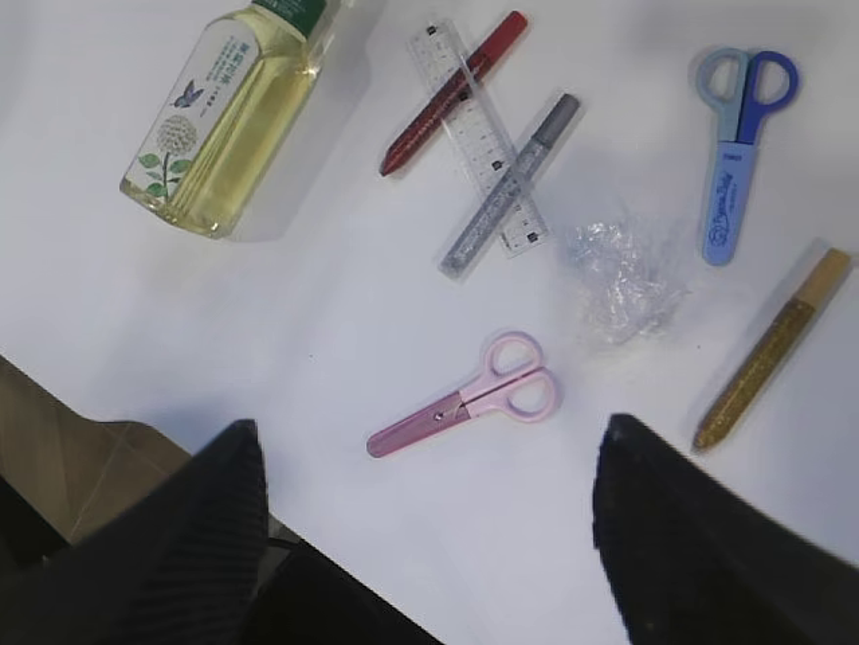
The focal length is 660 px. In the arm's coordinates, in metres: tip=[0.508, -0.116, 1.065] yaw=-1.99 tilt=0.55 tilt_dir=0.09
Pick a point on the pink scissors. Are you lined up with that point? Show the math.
Pink scissors: at (490, 393)
Where the gripper would land: (553, 361)
Gap right in the picture ≈ -0.038 m
Gap up in the picture ≈ -0.019 m
Picture right, in the arm's axes = (cos(yaw), sin(yaw)) = (cos(-1.99), sin(-1.99)) = (-0.407, -0.913)
Picture up, in the arm's axes = (-sin(yaw), cos(yaw)) = (0.913, -0.407)
Move = gap right × picture right + gap up × picture up = -0.038 × (-0.407, -0.913) + (-0.019) × (0.913, -0.407) = (-0.002, 0.042) m
Goal = tip + move = (0.508, -0.116) + (-0.002, 0.042) = (0.506, -0.074) m
Distance to move = √((-0.002)² + 0.042²) = 0.042 m
Lined up (within 0.02 m)? 0.042 ≥ 0.02, so no
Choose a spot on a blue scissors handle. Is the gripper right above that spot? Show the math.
Blue scissors handle: at (756, 110)
Where the gripper would land: (553, 361)
Gap right in the picture ≈ 0.113 m
Gap up in the picture ≈ 0.141 m
Picture right, in the arm's axes = (cos(yaw), sin(yaw)) = (cos(-1.99), sin(-1.99)) = (-0.407, -0.913)
Picture up, in the arm's axes = (-sin(yaw), cos(yaw)) = (0.913, -0.407)
Move = gap right × picture right + gap up × picture up = 0.113 × (-0.407, -0.913) + 0.141 × (0.913, -0.407) = (0.083, -0.161) m
Goal = tip + move = (0.508, -0.116) + (0.083, -0.161) = (0.591, -0.277) m
Distance to move = √(0.083² + (-0.161)²) = 0.181 m
Lined up (within 0.02 m)? 0.181 ≥ 0.02, so no
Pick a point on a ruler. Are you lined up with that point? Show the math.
Ruler: at (478, 133)
Where the gripper would land: (553, 361)
Gap right in the picture ≈ -0.044 m
Gap up in the picture ≈ 0.140 m
Picture right, in the arm's axes = (cos(yaw), sin(yaw)) = (cos(-1.99), sin(-1.99)) = (-0.407, -0.913)
Picture up, in the arm's axes = (-sin(yaw), cos(yaw)) = (0.913, -0.407)
Move = gap right × picture right + gap up × picture up = -0.044 × (-0.407, -0.913) + 0.140 × (0.913, -0.407) = (0.146, -0.017) m
Goal = tip + move = (0.508, -0.116) + (0.146, -0.017) = (0.654, -0.133) m
Distance to move = √(0.146² + (-0.017)²) = 0.147 m
Lined up (within 0.02 m)? 0.147 ≥ 0.02, so no
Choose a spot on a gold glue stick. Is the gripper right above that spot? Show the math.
Gold glue stick: at (824, 281)
Where the gripper would land: (553, 361)
Gap right in the picture ≈ 0.142 m
Gap up in the picture ≈ 0.043 m
Picture right, in the arm's axes = (cos(yaw), sin(yaw)) = (cos(-1.99), sin(-1.99)) = (-0.407, -0.913)
Picture up, in the arm's axes = (-sin(yaw), cos(yaw)) = (0.913, -0.407)
Move = gap right × picture right + gap up × picture up = 0.142 × (-0.407, -0.913) + 0.043 × (0.913, -0.407) = (-0.019, -0.147) m
Goal = tip + move = (0.508, -0.116) + (-0.019, -0.147) = (0.489, -0.263) m
Distance to move = √((-0.019)² + (-0.147)²) = 0.148 m
Lined up (within 0.02 m)? 0.148 ≥ 0.02, so no
